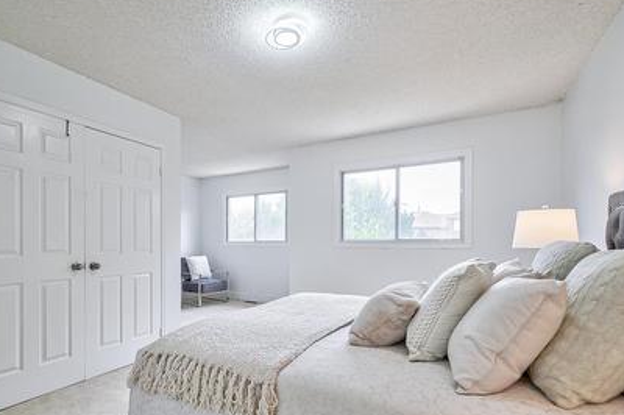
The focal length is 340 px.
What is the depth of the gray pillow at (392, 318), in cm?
139.1
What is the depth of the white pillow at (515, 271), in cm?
138.8
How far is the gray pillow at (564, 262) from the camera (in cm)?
149.7
